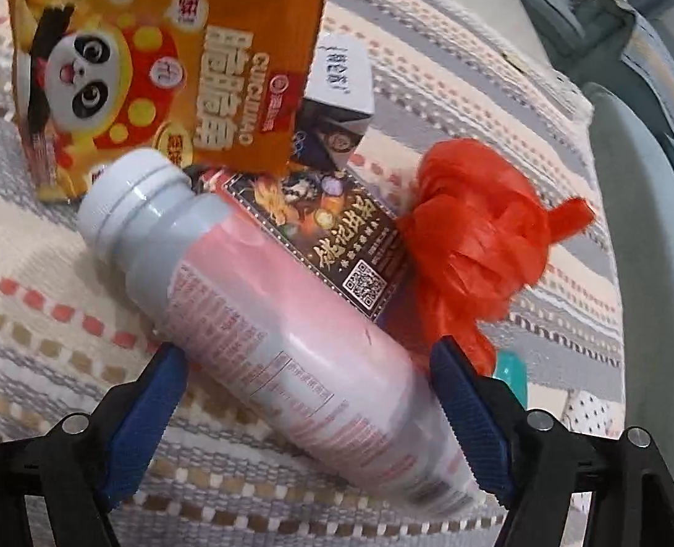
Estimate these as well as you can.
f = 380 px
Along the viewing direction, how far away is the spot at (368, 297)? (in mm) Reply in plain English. The distance from the camera to the spot at (368, 297) comes out to 146 mm.
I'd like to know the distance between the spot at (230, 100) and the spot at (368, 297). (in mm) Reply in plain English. A string stretched from the spot at (230, 100) to the spot at (368, 297) would measure 88 mm.
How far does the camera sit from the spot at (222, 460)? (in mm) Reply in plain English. Judging by eye, the spot at (222, 460) is 121 mm from the camera.
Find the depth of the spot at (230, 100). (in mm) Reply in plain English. The image puts the spot at (230, 100) at a depth of 113 mm.
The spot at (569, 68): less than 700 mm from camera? No.
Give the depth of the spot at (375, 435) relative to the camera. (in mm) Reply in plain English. The camera is separated from the spot at (375, 435) by 100 mm.
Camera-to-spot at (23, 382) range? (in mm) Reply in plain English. The distance from the camera to the spot at (23, 382) comes out to 93 mm.
